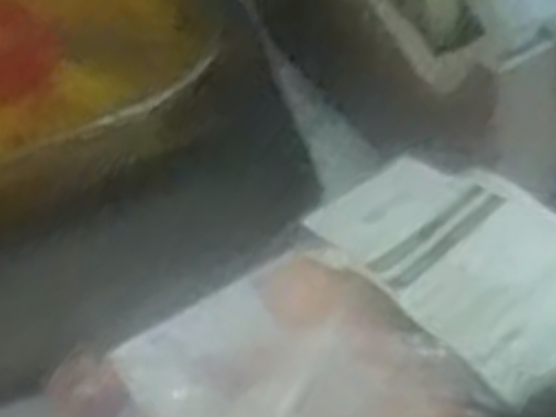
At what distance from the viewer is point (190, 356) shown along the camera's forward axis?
1.811 ft

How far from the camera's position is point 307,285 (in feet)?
1.826

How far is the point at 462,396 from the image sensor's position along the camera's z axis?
0.533 m

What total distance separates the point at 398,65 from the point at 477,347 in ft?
0.644

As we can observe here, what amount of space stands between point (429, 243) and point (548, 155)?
14.9 cm

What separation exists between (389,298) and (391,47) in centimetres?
18.4

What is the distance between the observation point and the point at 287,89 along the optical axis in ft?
2.335

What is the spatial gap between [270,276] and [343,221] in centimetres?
4.5

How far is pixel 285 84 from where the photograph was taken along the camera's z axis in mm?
709

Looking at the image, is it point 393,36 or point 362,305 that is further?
point 393,36

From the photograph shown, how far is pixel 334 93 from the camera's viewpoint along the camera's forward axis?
2.544 feet

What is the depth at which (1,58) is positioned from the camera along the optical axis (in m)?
0.744

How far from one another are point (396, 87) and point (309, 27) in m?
0.066

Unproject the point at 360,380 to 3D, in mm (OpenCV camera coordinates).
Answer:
(30, 62, 540)

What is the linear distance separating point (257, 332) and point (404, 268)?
60mm

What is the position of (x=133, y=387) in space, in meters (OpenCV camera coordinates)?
(-0.053, 0.065, 0.546)

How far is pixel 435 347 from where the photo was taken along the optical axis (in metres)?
0.538

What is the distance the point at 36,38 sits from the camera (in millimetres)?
737

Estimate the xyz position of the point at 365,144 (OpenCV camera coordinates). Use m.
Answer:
(0.043, -0.032, 0.732)
